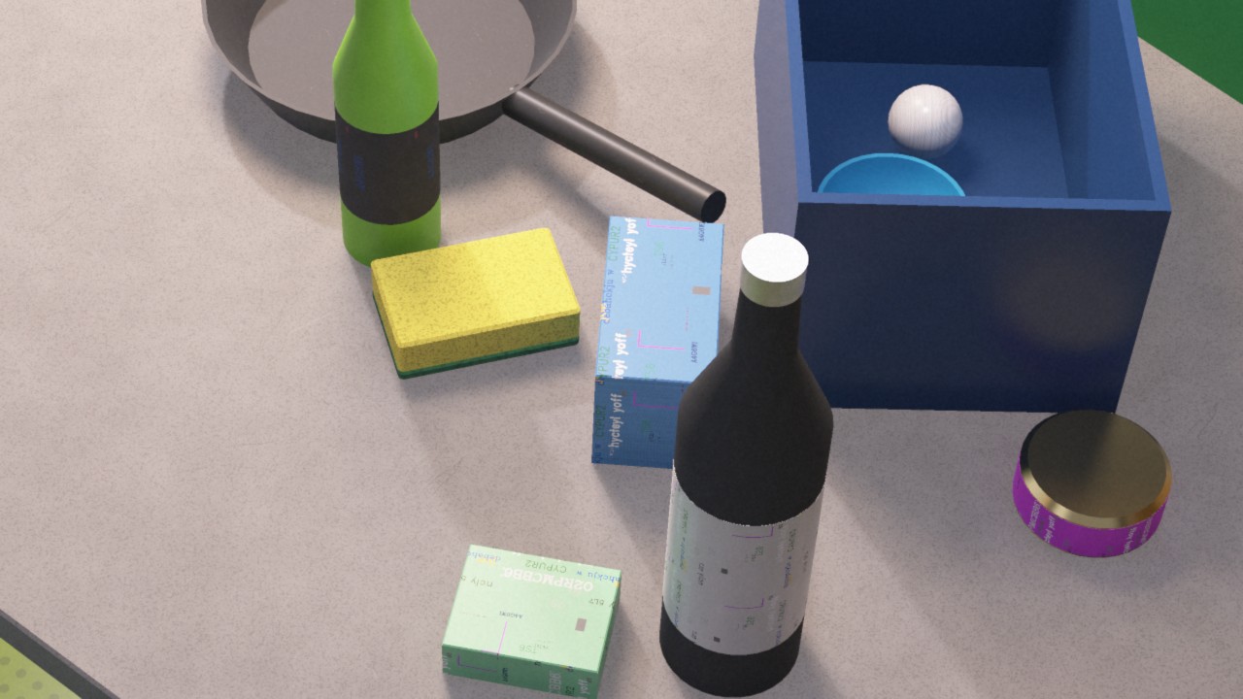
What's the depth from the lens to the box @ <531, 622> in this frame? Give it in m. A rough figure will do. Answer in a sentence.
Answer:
The distance between the lens and the box @ <531, 622> is 1.4 meters.
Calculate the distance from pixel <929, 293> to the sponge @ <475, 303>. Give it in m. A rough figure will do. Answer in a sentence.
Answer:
The distance separating pixel <929, 293> and the sponge @ <475, 303> is roughly 0.3 meters.
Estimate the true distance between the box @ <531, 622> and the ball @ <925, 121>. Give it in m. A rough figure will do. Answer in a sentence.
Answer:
The 3D distance between the box @ <531, 622> and the ball @ <925, 121> comes to 0.4 meters.
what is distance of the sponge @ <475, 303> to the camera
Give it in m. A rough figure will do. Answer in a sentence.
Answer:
In this image, the depth of the sponge @ <475, 303> is roughly 1.5 meters.
